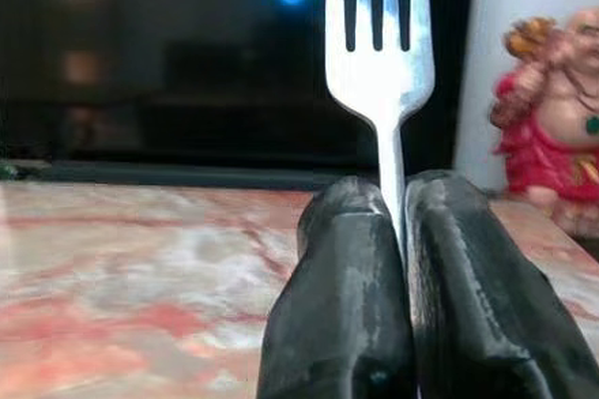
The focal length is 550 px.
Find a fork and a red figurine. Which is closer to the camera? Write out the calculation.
Fork: at (381, 85), depth ≈ 11.2 cm
Red figurine: at (575, 119), depth ≈ 107.5 cm
Comparison: 11.2 < 107.5
Answer: fork
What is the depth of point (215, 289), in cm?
48.7
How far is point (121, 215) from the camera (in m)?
0.67
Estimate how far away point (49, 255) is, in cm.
54.9
